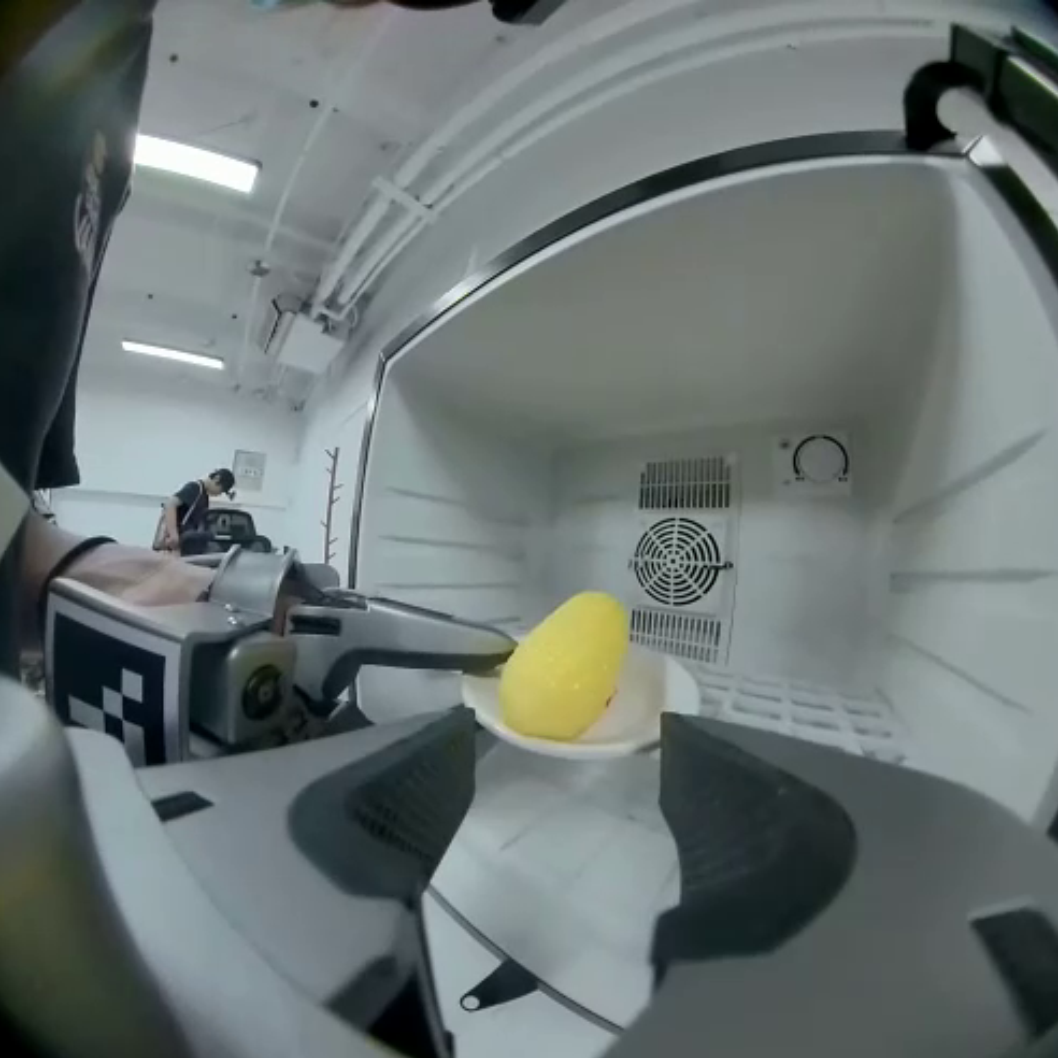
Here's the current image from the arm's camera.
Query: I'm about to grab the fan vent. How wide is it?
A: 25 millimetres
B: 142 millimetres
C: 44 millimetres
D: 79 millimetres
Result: D
